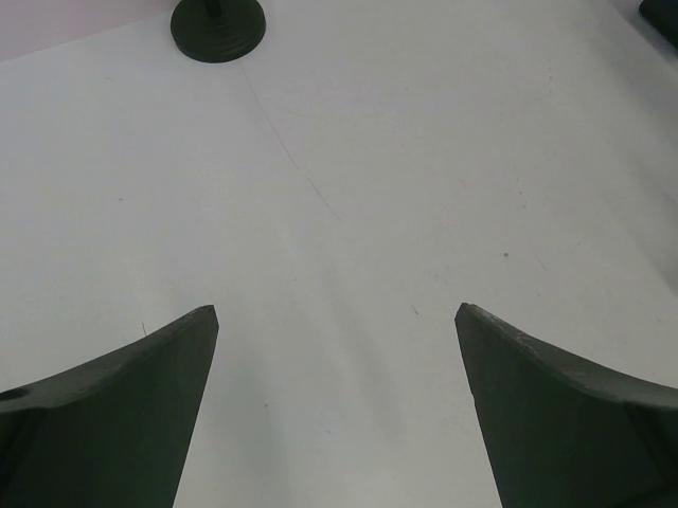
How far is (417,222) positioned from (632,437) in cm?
34.8

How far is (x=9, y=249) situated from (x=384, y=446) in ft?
1.279

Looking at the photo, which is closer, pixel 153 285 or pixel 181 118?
pixel 153 285

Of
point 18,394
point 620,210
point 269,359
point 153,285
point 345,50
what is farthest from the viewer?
point 345,50

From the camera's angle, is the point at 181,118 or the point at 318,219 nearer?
the point at 318,219

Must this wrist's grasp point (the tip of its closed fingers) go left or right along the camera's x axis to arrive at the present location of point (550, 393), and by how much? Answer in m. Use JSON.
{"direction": "right", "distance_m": 0.044}

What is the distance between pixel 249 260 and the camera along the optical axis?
38.6 cm

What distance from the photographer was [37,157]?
0.428 meters

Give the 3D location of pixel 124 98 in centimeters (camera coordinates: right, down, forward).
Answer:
(-24.3, -17.6, 45.6)

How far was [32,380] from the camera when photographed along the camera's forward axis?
13.64 inches

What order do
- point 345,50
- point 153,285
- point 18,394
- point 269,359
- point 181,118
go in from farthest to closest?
1. point 345,50
2. point 181,118
3. point 153,285
4. point 269,359
5. point 18,394

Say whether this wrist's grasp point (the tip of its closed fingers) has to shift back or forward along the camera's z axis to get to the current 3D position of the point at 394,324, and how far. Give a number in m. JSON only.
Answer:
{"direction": "forward", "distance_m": 0.215}

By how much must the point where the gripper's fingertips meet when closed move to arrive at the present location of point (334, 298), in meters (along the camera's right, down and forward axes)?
(-0.006, 0.020, 0.223)

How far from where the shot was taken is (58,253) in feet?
1.275

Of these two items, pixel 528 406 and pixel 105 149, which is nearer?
pixel 528 406

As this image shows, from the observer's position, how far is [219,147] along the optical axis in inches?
17.02

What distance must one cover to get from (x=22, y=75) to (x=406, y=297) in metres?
0.497

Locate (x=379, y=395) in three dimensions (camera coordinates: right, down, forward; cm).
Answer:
(3.1, 11.5, 34.3)

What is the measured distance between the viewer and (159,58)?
1.565ft

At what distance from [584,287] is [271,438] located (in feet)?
1.006

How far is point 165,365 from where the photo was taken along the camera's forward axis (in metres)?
0.106

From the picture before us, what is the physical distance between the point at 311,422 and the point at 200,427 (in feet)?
0.295

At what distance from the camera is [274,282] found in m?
0.379

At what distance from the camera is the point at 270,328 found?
14.28 inches

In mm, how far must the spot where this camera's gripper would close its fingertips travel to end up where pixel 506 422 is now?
67

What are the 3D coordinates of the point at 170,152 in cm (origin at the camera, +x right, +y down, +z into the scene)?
(-18.0, -10.9, 43.0)

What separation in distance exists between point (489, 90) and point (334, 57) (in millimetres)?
181
